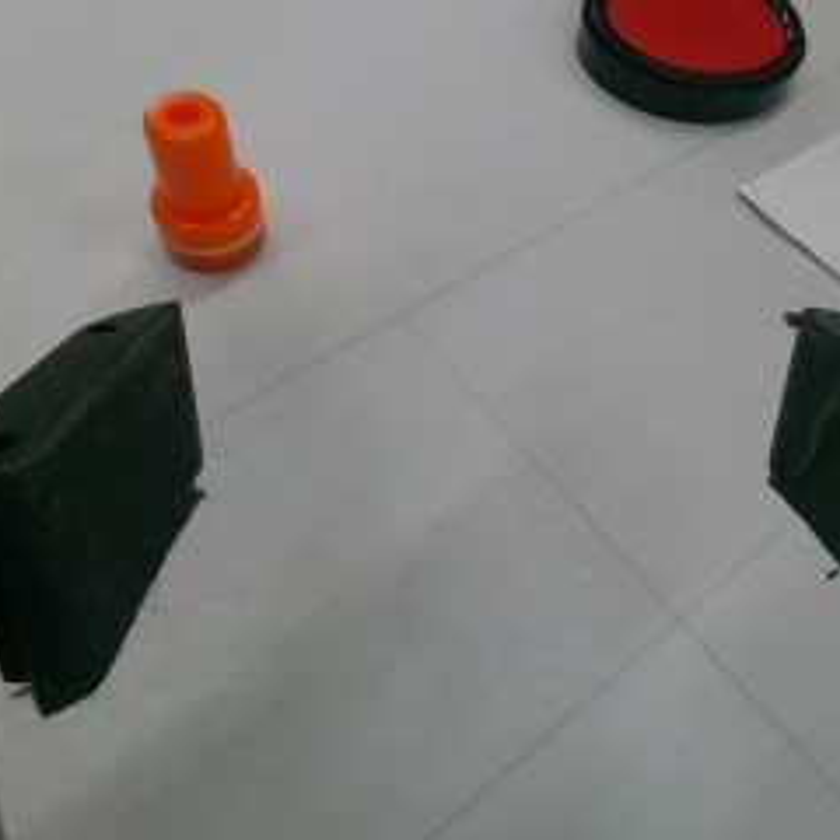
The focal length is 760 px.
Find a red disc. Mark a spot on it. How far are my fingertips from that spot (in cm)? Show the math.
Where the fingertips would meet: pixel (471, 387), depth ≈ 10.8 cm
Red disc: pixel (701, 43), depth ≈ 22.5 cm
Forward = object depth − fingertip depth = 22.5 − 10.8 = 11.7 cm
Right of the fingertips ≈ 7.4 cm
Down from the fingertips ≈ -10.8 cm
Distance = √(forward² + right² + down²) = √(11.7² + 7.4² + (-10.8)²) = 17.6 cm
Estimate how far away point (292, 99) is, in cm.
21.8
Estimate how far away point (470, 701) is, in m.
0.14
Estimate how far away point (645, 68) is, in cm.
21.7
